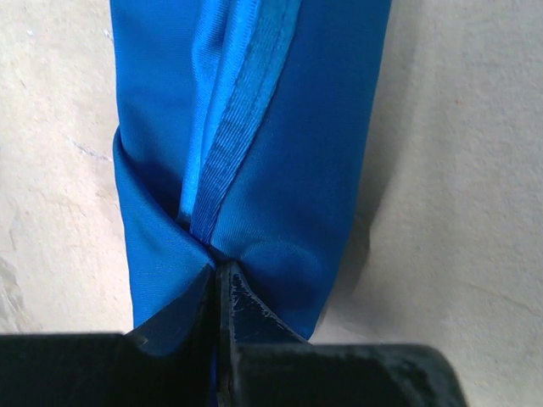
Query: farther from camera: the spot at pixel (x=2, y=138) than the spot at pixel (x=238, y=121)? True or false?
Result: True
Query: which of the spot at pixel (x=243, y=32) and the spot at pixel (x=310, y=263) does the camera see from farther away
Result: The spot at pixel (x=310, y=263)
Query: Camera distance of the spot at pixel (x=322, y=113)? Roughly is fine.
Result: Around 103 millimetres
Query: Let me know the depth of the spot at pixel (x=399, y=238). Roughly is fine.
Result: Around 119 millimetres
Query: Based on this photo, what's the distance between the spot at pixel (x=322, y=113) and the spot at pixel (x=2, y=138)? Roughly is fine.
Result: Around 214 millimetres
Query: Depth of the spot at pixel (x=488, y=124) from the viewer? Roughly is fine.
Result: Around 99 millimetres
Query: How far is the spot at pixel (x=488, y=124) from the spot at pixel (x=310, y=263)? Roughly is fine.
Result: Around 63 millimetres
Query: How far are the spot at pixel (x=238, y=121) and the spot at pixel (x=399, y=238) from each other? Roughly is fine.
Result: Around 62 millimetres
